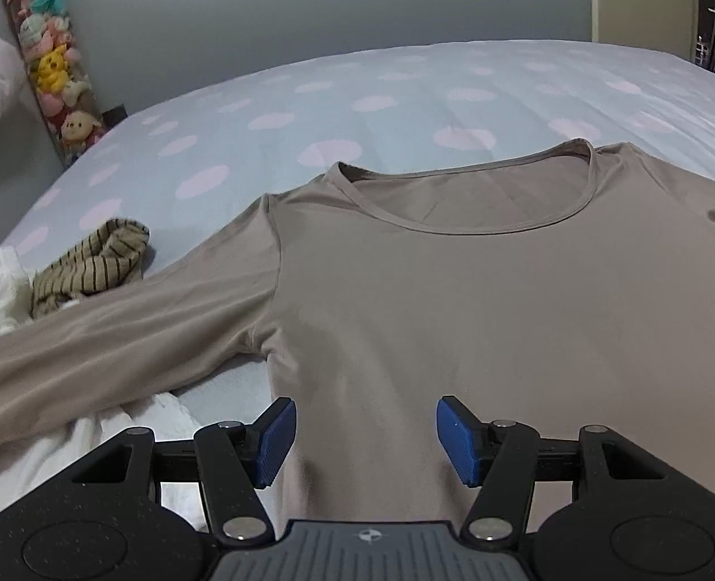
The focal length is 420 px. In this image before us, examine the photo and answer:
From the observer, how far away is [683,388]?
0.17 metres

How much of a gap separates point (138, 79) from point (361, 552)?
1895mm

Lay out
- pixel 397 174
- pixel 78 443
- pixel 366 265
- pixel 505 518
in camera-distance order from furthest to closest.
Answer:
pixel 397 174 > pixel 366 265 > pixel 78 443 > pixel 505 518

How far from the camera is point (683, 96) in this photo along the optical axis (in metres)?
0.53

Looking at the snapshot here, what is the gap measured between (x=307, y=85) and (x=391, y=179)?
0.44 m

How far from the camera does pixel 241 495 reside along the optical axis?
2.75 inches

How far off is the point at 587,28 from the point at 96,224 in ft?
6.29

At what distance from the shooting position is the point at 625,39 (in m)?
1.32

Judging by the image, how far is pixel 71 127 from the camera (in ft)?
4.38

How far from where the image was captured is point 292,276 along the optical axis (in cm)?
27.6

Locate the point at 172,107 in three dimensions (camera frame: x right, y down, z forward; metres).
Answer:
(-0.413, -0.412, 0.812)

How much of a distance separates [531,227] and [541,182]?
0.243ft

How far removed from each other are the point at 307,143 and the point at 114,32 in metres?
1.53

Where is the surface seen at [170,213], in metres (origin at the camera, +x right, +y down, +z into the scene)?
(-0.191, -0.080, 0.394)

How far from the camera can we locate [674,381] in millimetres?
174

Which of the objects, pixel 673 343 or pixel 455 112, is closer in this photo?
pixel 673 343

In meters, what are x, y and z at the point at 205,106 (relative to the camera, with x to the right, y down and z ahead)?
(-0.297, -0.360, 0.725)

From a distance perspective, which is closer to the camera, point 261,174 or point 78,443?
point 78,443

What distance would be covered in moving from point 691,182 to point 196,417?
47.7cm

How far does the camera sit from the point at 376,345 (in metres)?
0.23

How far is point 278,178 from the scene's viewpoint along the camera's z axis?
40.2cm

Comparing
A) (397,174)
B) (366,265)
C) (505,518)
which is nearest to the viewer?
(505,518)

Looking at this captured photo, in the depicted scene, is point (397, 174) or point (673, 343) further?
point (397, 174)
